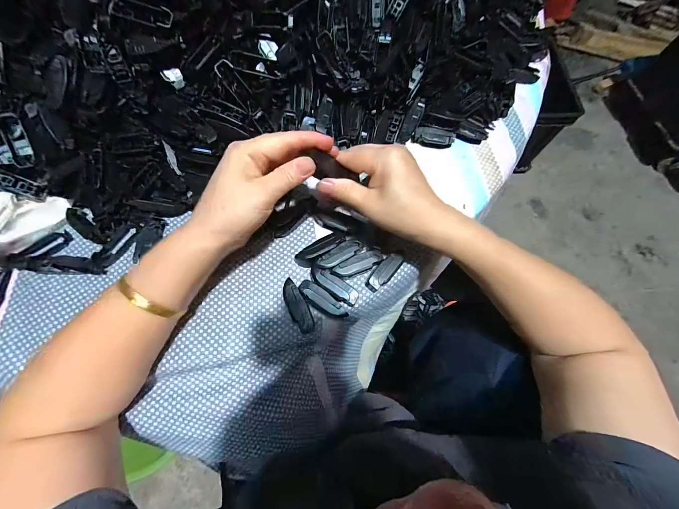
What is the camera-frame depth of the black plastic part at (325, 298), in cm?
28.2
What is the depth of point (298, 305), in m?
0.28
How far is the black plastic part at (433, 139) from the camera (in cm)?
35.3
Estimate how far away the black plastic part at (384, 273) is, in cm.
29.0
